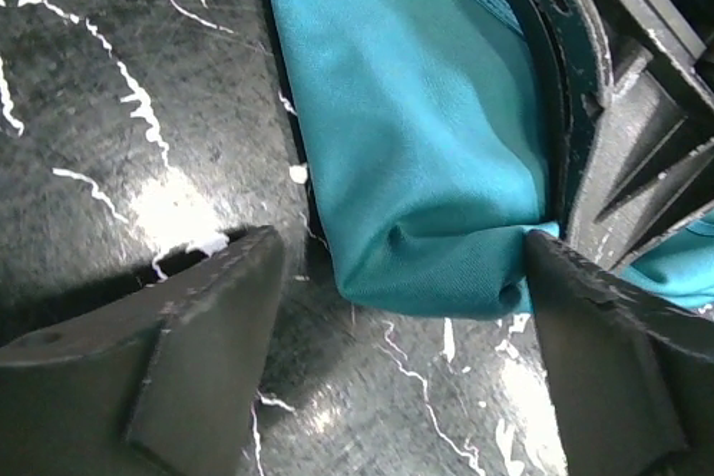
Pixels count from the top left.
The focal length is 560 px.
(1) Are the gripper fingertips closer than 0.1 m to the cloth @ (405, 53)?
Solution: Yes
